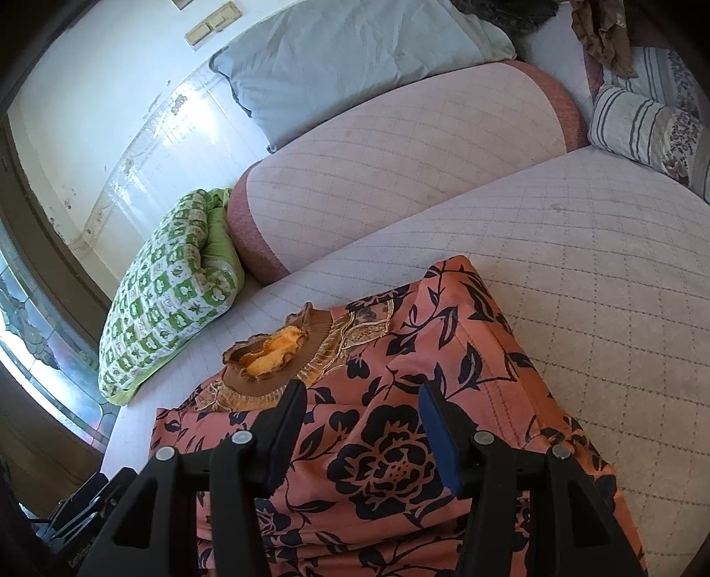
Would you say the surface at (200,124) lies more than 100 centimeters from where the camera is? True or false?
False
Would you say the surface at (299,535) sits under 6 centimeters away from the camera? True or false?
False
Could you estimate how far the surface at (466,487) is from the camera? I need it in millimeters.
61 millimeters
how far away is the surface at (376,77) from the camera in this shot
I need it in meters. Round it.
0.41 meters
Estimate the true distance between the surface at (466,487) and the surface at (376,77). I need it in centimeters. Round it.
64 centimeters
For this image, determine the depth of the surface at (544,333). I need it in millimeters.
174 millimeters
